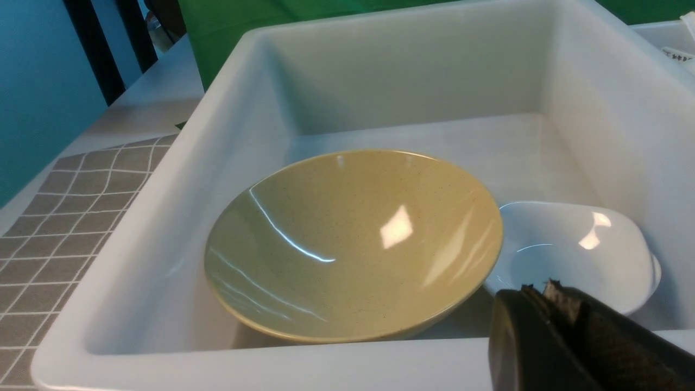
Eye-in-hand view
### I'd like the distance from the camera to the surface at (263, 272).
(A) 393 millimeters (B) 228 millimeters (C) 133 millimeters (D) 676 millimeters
A

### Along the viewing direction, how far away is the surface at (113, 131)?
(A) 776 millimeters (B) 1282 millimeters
A

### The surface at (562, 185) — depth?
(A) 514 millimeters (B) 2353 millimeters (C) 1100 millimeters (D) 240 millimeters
A

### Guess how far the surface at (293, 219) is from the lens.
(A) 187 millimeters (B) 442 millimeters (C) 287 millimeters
B

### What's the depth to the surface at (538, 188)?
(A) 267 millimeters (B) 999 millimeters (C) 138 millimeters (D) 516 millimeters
D

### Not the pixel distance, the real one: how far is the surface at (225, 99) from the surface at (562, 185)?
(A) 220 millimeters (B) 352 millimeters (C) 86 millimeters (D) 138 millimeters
B

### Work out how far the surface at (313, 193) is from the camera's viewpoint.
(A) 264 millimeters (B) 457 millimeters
B

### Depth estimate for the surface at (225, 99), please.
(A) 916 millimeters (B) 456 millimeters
B

